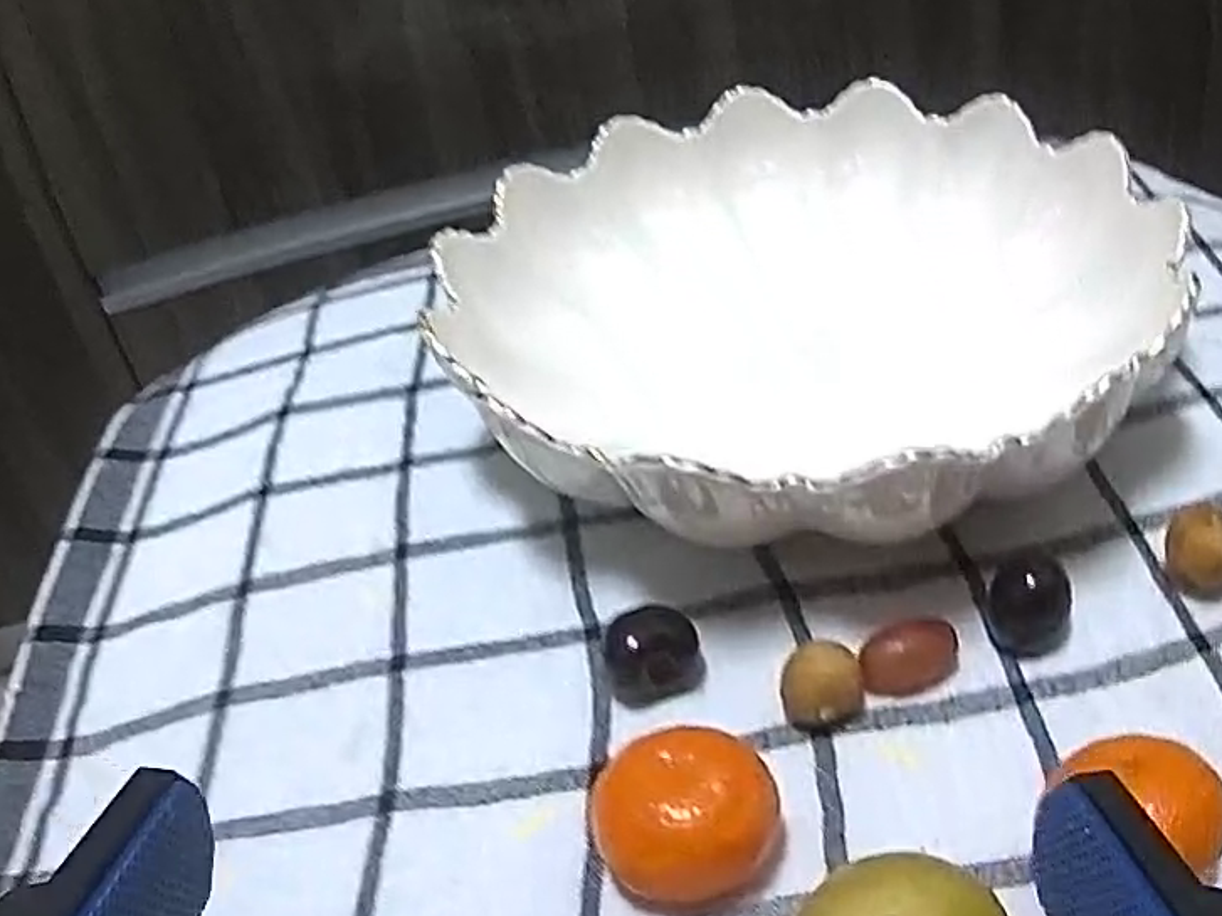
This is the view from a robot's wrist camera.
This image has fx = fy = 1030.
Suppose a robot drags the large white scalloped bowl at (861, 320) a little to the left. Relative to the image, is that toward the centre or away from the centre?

toward the centre

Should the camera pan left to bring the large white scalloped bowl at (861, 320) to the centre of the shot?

no

